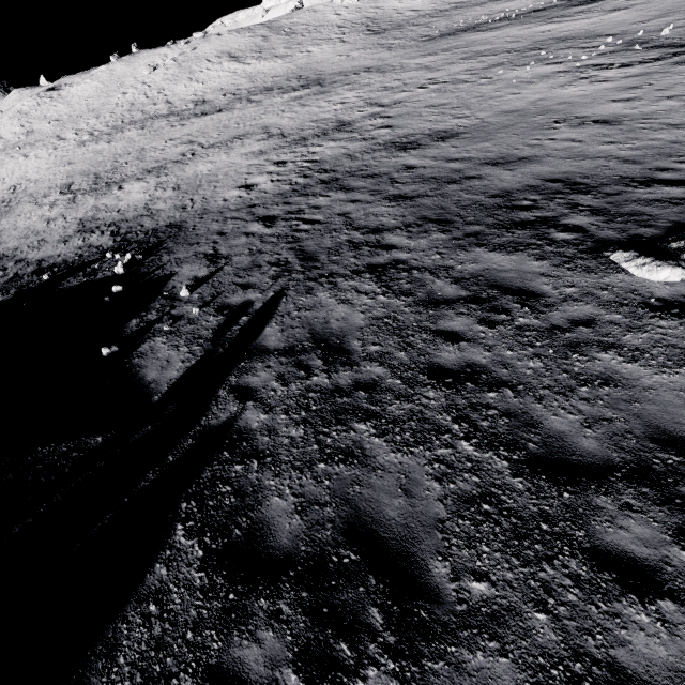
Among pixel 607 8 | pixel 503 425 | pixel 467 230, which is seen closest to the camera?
pixel 503 425

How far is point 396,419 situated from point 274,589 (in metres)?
2.75

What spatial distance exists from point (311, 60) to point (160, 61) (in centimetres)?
2627

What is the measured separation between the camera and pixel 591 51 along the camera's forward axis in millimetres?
20188

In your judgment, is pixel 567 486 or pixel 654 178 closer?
pixel 567 486

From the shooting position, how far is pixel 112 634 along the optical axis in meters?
3.87

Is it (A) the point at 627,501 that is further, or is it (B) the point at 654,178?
(B) the point at 654,178

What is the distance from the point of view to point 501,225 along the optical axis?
9391mm

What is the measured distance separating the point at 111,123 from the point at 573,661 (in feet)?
181

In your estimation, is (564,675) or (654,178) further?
(654,178)

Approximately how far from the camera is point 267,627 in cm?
367

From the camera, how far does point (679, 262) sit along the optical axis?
21.6ft

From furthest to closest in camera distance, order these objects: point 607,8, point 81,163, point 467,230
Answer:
point 81,163
point 607,8
point 467,230

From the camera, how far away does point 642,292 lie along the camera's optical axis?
6.42 metres

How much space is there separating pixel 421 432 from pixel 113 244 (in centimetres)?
1658

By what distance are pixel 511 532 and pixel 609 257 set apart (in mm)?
6513

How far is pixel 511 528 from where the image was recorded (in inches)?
157

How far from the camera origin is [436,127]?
17.3m

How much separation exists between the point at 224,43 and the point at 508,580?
68.7m

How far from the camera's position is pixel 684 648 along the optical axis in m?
3.03

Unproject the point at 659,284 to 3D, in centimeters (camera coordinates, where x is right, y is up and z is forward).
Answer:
(601, 110, 648)

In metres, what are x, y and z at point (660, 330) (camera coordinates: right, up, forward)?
(5.31, 0.21, 5.71)

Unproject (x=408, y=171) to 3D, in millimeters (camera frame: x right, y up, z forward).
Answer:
(2679, 6947, 13938)
